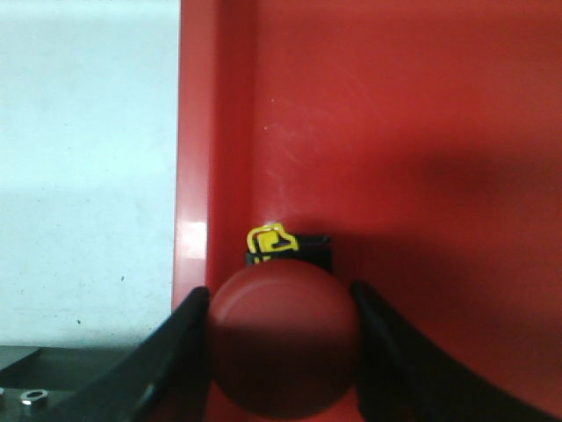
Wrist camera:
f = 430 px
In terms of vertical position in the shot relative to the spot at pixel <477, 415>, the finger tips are further up.
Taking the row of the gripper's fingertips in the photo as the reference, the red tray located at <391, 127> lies above it.
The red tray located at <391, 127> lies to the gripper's right.
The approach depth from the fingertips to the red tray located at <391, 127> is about 0.08 m.
